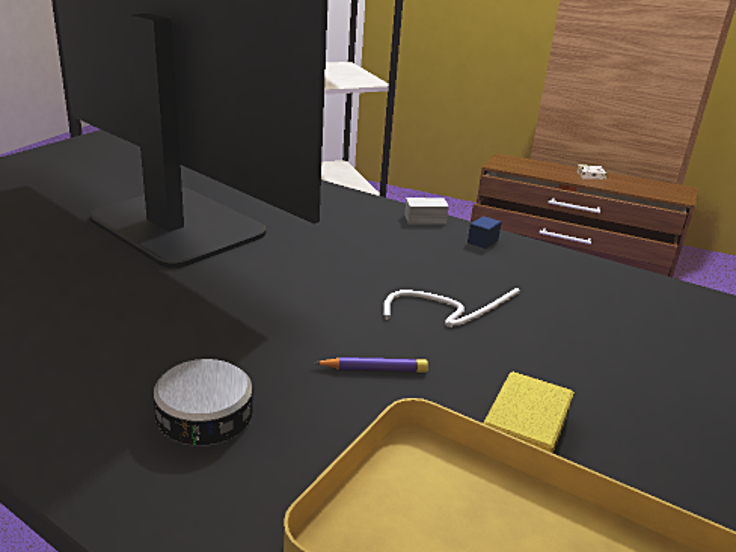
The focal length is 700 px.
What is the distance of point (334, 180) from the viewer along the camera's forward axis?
202.8 cm

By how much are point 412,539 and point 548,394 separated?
0.195 meters

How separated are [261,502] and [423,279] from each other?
405 mm

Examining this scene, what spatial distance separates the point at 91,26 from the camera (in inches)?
36.78

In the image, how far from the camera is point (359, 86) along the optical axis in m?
1.777

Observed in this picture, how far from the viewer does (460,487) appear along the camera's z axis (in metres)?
0.556

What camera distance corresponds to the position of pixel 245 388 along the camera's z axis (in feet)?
1.937

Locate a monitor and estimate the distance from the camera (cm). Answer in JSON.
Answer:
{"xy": [198, 55], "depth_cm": 79.2}

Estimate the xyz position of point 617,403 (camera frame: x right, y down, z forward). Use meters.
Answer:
(0.226, 0.117, 0.675)

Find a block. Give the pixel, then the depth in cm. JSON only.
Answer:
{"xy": [484, 233], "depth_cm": 94.3}

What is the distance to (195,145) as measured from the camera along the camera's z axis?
85.4 cm

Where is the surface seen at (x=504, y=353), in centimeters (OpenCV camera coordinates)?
(13.6, 7.9, 73.4)

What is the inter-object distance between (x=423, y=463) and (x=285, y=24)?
0.433m

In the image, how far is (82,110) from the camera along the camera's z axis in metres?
1.030

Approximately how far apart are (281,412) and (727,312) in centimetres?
53.5

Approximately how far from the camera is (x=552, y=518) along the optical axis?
0.538m

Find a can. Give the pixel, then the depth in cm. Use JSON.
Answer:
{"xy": [202, 401], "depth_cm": 56.9}
